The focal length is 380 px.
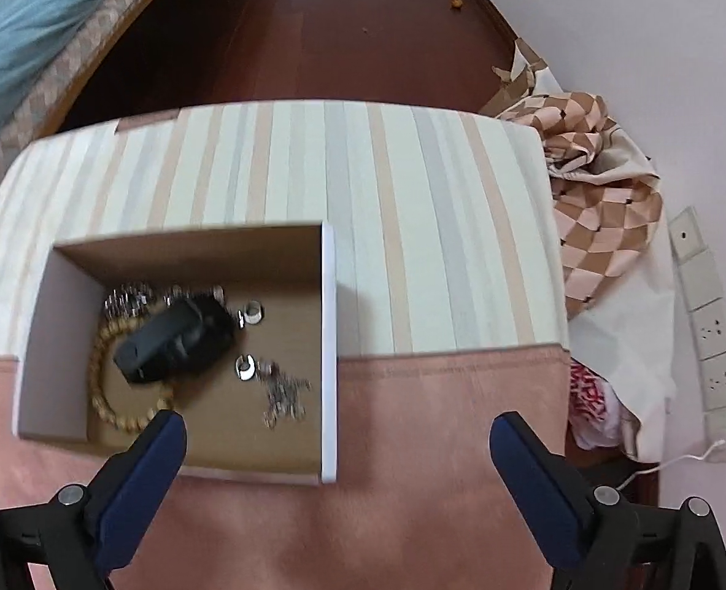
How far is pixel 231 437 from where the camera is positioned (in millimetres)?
206

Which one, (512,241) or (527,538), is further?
(512,241)

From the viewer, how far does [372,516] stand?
195 millimetres

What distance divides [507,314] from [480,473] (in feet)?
0.349

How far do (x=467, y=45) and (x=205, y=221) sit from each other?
128.0cm

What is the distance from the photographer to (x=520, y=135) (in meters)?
0.315

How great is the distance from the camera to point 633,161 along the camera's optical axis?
0.546 metres

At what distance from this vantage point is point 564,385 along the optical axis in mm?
232

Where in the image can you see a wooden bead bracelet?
[99, 352]

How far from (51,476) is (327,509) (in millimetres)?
208

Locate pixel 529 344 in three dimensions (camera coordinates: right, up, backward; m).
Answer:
(0.113, -0.033, -0.238)

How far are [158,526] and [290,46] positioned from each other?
51.53 inches

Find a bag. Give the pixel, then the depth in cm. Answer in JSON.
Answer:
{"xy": [604, 167], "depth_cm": 56.0}

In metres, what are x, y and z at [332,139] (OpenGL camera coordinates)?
(-0.024, 0.130, -0.295)

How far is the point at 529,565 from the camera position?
7.18 inches

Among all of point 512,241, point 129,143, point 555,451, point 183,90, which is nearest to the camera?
point 555,451

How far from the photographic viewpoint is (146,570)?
0.168 m

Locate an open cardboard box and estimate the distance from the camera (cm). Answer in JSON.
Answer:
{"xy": [52, 339], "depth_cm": 17.2}

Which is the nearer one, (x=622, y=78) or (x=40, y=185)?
(x=40, y=185)

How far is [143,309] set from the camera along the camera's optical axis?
227mm
